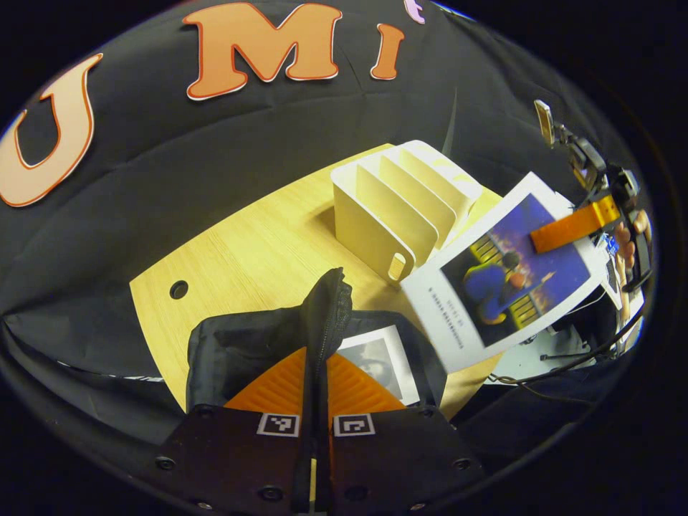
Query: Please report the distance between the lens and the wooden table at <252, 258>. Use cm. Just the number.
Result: 50
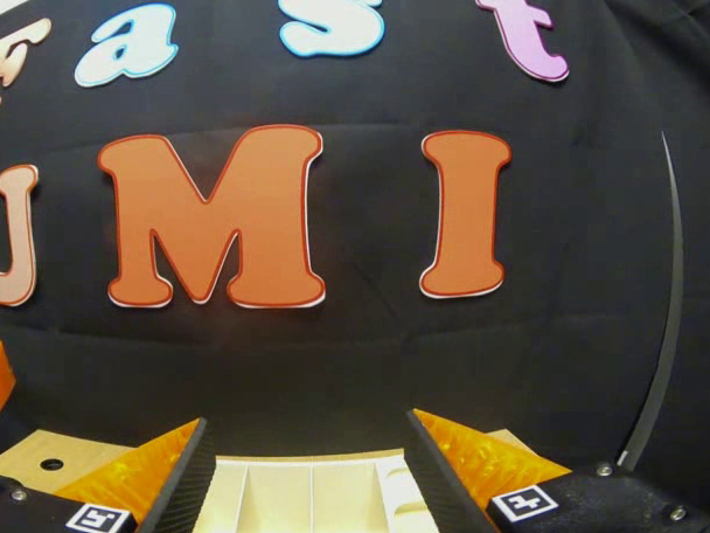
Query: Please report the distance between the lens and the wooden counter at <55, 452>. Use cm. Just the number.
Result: 51
